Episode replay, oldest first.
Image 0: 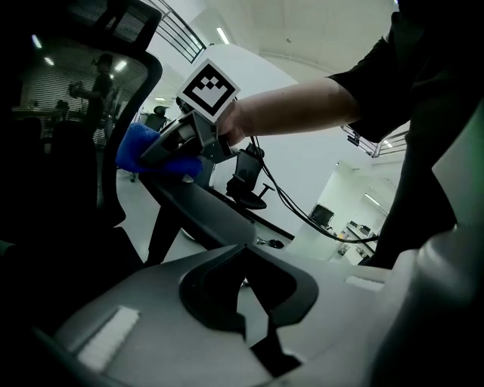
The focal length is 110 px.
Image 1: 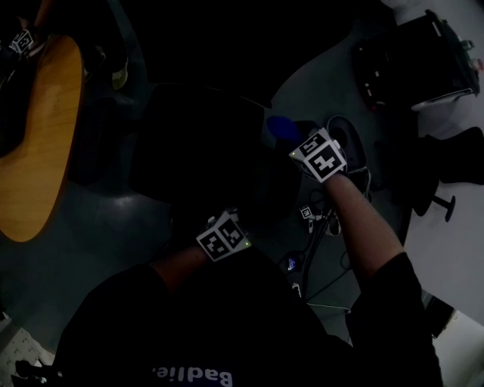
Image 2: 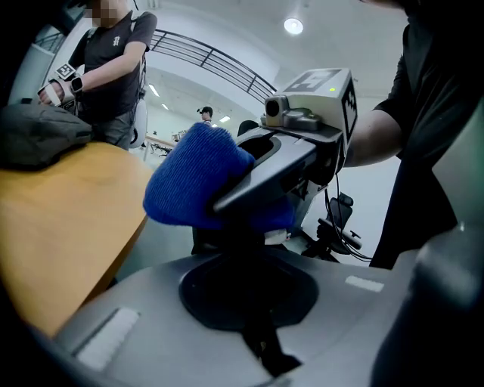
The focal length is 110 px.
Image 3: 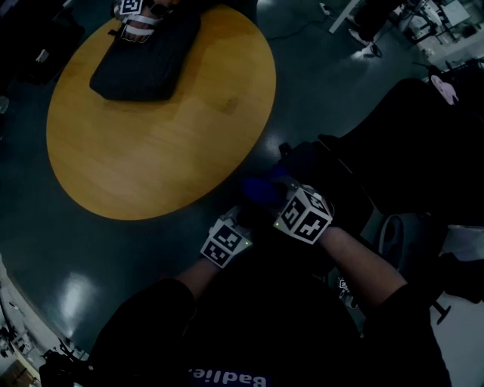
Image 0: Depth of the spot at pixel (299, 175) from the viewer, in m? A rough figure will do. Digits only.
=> 1.6
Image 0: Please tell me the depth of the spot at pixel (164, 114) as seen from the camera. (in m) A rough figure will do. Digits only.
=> 1.4
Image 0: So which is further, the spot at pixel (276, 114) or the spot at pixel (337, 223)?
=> spot at pixel (337, 223)
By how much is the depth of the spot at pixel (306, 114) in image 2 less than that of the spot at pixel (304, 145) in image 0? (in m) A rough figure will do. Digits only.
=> 1.5
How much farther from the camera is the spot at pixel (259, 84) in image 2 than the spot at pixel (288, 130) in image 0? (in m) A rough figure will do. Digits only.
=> 2.6
